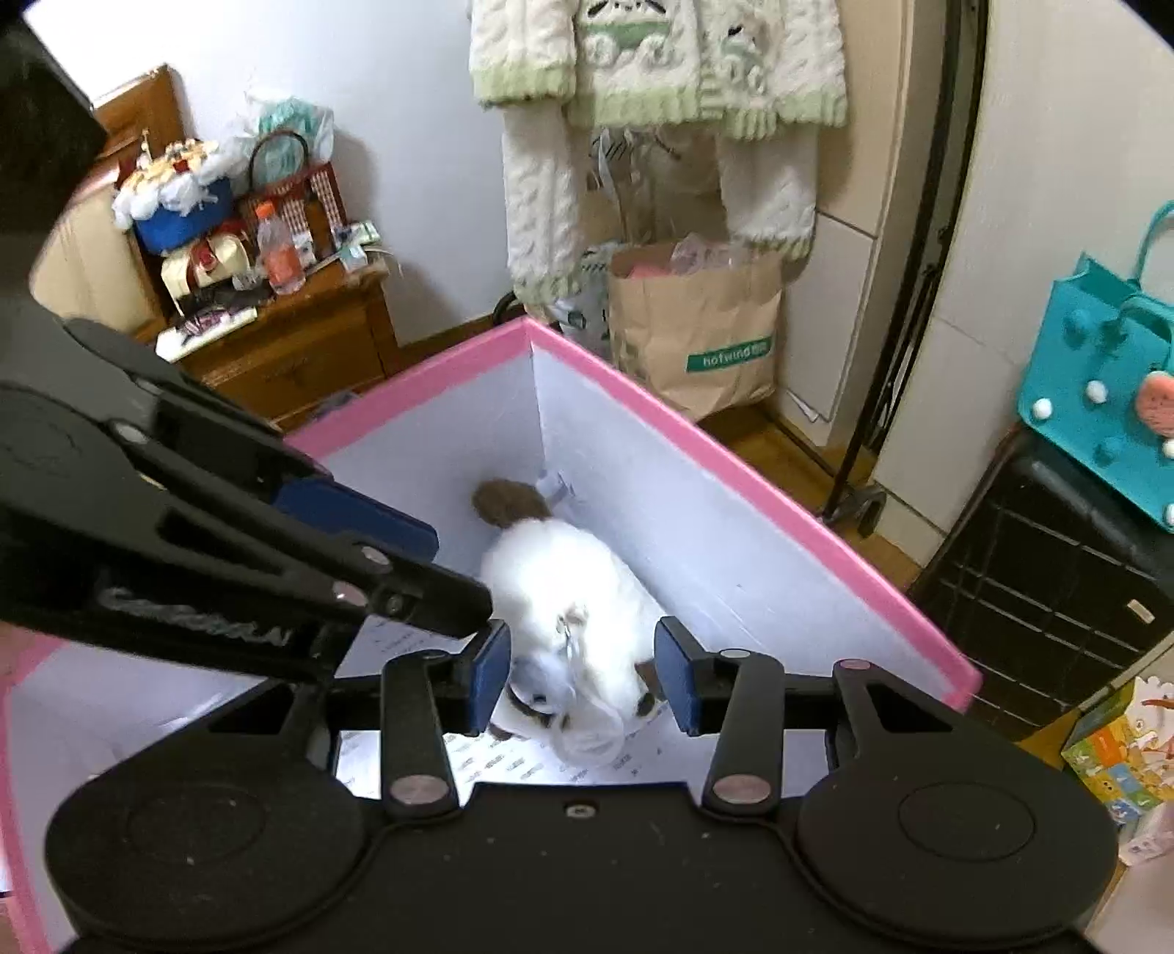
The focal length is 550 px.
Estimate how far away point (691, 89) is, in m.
0.569
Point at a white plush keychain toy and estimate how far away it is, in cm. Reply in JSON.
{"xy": [580, 617], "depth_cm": 17.7}
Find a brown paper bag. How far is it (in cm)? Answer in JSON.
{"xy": [698, 339], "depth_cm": 92.2}
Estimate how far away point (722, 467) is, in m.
0.166
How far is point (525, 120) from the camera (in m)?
0.614
